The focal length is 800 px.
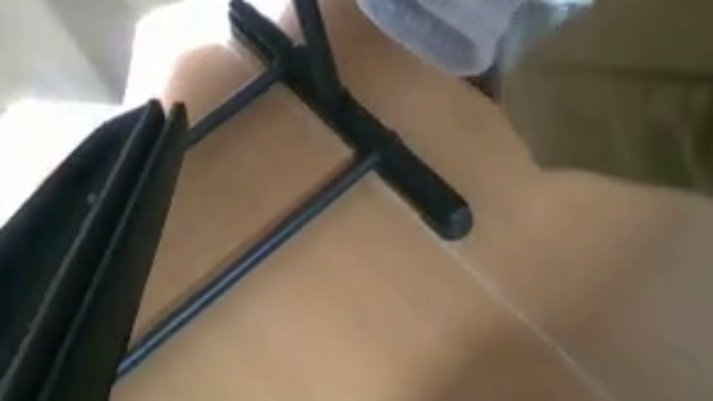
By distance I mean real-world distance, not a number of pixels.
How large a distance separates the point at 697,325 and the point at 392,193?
0.327 meters

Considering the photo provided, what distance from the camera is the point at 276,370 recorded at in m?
0.794

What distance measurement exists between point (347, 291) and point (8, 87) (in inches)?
16.34

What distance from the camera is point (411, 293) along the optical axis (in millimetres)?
805

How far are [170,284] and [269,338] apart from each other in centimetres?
12.2

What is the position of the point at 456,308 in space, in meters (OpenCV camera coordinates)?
(0.096, 0.104, 0.793)

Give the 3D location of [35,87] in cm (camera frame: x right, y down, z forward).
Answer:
(-34.1, -12.2, 87.9)

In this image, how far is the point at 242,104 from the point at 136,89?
0.131 m

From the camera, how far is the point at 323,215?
0.856m

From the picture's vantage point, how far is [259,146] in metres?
0.900

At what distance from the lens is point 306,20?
760 millimetres

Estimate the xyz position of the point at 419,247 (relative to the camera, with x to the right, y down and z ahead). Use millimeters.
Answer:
(63, 46, 825)

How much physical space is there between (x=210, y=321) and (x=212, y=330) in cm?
1.1

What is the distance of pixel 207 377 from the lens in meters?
0.800

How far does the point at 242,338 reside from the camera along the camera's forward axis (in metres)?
0.812

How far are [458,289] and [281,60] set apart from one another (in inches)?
13.16

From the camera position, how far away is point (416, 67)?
91.7 centimetres

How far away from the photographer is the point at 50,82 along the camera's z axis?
87.7cm
